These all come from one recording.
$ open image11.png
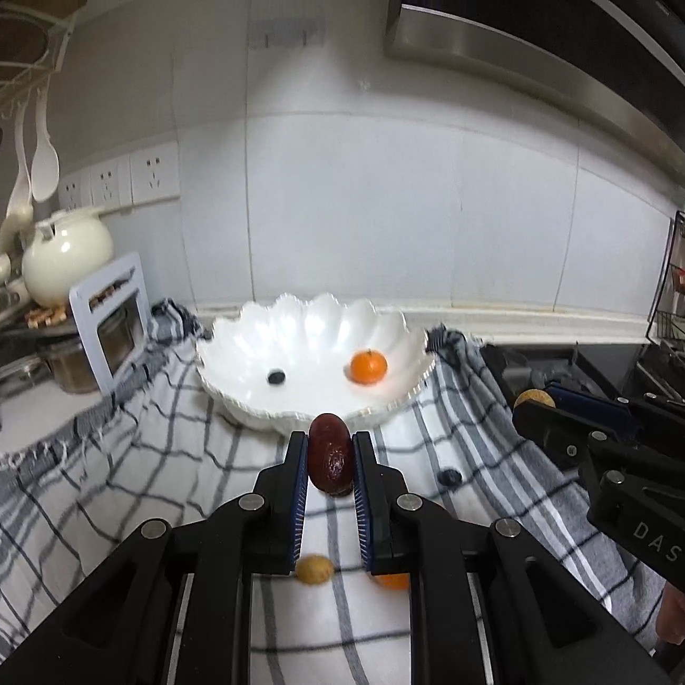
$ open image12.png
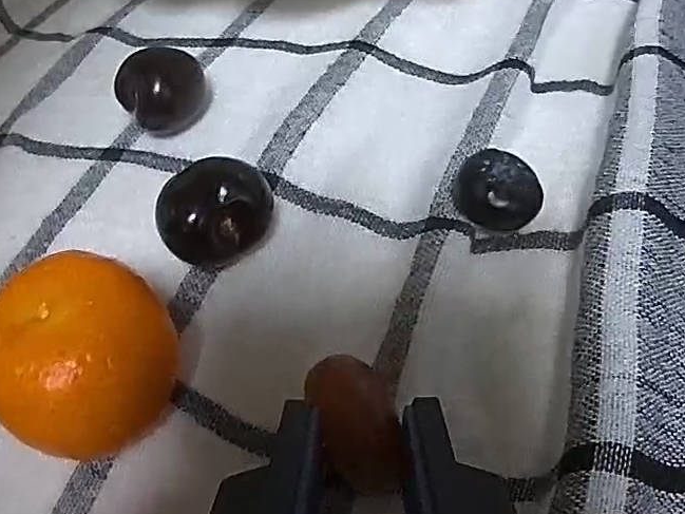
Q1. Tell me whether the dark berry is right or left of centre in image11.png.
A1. Right

